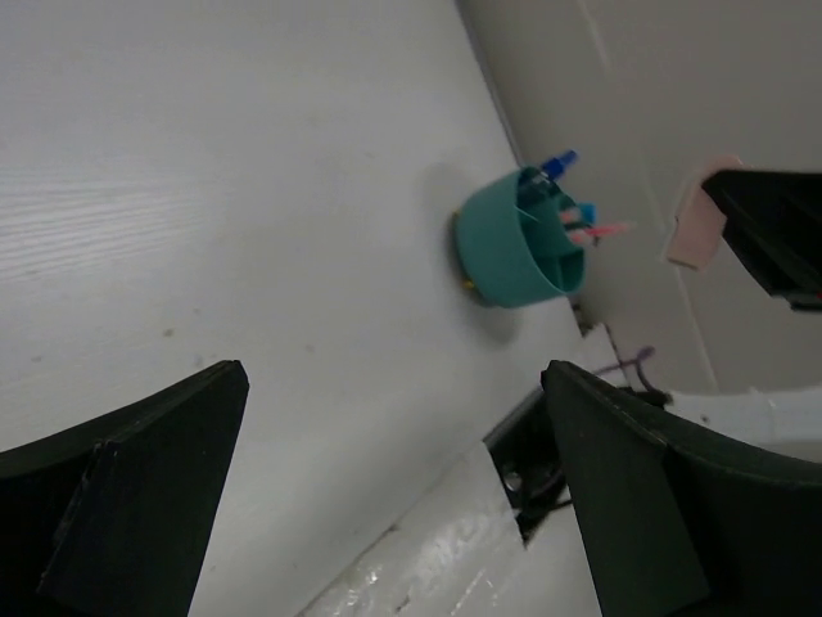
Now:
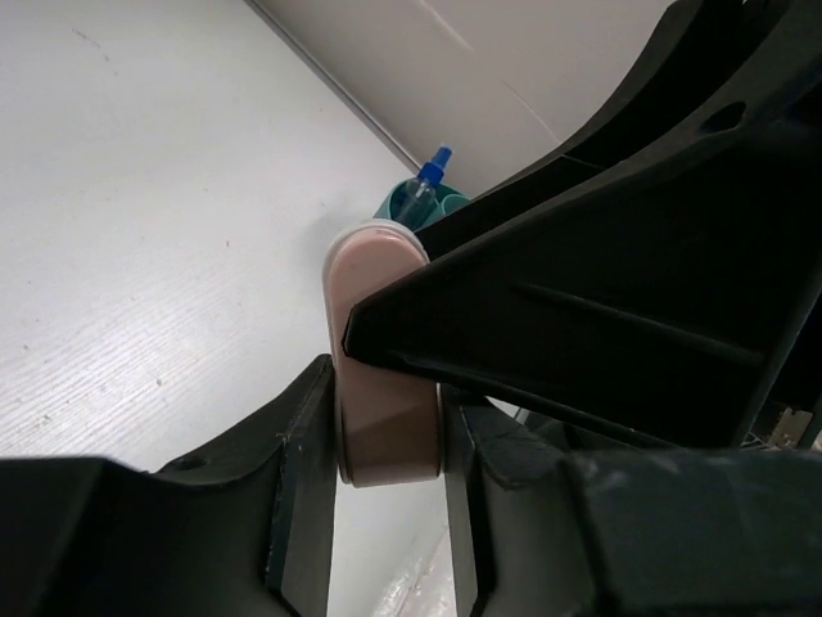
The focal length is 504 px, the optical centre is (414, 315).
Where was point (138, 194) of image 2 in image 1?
[315, 84]
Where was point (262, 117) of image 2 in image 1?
[417, 57]
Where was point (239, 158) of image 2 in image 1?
[392, 86]
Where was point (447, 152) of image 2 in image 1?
[572, 154]
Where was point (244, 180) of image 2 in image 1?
[392, 107]
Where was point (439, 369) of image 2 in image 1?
moved
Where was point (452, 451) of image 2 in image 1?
on the gripper
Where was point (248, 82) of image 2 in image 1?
[413, 20]
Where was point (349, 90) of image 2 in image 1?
[482, 61]
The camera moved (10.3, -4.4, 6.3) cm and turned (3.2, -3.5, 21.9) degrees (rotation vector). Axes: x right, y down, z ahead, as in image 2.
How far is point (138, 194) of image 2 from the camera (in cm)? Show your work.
Match in image 1: (315, 84)
Lens distortion: small
With the camera's turn undone = (315, 84) rotated by (-3.2, 3.5, -21.9) degrees = (277, 165)
Shift in x = 277 - 138 = 139 px
Pixels from centre = 277 - 414 = -137 px
Depth = (focal length × move right - pixels from centre × move ahead) / shift = (504 × 10.3 - (-137) × 6.3) / 139 = (5191.2 - (-863.1)) / 139 = 6054.3 / 139 = 43.6 cm
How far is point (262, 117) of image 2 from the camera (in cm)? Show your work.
Match in image 1: (417, 57)
Lens distortion: small
With the camera's turn undone = (417, 57) rotated by (-3.2, 3.5, -21.9) degrees = (358, 103)
Shift in x = 358 - 262 = 96 px
Pixels from centre = 358 - 414 = -56 px
Depth = (focal length × move right - pixels from centre × move ahead) / shift = (504 × 10.3 - (-56) × 6.3) / 96 = (5191.2 - (-352.8)) / 96 = 5544 / 96 = 57.8 cm
